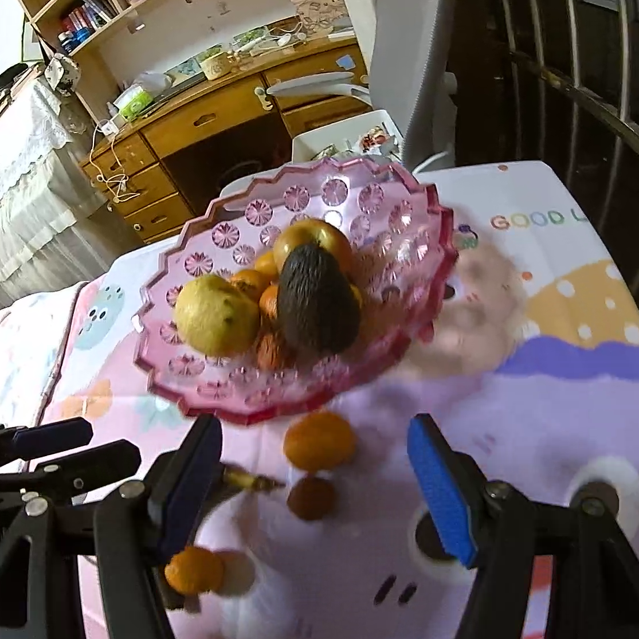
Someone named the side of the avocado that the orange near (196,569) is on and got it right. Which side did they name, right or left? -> left
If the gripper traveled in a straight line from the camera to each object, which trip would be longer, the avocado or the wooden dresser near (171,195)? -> the wooden dresser
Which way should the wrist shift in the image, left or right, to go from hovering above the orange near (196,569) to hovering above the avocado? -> right
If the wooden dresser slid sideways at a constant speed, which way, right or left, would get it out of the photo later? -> right
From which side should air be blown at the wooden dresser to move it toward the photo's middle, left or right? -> left
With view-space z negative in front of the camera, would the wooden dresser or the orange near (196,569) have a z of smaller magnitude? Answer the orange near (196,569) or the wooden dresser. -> the orange
